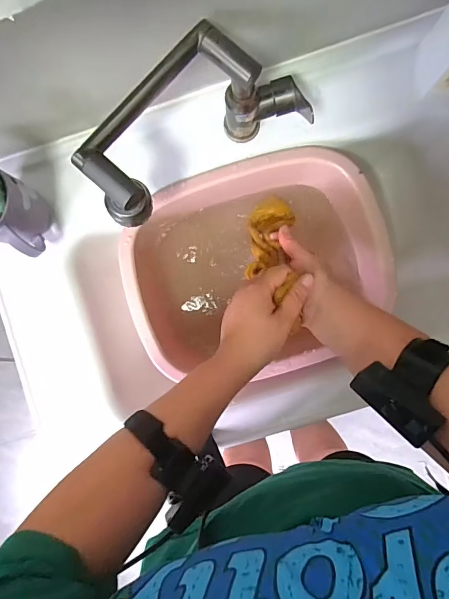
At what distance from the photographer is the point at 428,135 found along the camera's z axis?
556 mm

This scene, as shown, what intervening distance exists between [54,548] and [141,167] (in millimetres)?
447

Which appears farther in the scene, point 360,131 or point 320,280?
point 360,131

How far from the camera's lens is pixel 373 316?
1.293 feet

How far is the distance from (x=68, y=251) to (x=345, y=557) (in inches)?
19.87

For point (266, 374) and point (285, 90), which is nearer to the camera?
point (285, 90)

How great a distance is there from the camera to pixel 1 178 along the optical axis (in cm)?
43.8

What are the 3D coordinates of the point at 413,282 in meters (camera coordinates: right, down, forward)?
(0.313, -0.029, 0.650)

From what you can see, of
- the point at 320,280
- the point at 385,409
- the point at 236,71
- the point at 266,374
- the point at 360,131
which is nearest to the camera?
the point at 385,409

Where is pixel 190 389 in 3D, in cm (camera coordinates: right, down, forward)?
(-3.3, 8.6, 37.5)

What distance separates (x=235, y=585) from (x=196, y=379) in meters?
0.200

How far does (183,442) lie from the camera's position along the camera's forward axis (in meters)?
0.349

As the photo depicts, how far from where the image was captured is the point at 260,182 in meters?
0.562

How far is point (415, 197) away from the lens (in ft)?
1.992

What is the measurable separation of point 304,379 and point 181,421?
0.253 meters

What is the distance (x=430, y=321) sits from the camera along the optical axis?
0.640 meters

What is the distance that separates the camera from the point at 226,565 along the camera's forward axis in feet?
0.690

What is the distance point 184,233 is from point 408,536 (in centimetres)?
51.8

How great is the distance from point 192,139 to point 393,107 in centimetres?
30.2

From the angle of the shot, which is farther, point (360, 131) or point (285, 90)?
point (360, 131)

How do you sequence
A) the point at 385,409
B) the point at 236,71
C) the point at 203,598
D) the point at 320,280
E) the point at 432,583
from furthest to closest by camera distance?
the point at 320,280
the point at 236,71
the point at 385,409
the point at 203,598
the point at 432,583

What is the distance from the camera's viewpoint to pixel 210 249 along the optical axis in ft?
2.010

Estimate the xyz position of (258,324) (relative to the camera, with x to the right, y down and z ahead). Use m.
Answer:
(0.035, 0.025, 0.406)
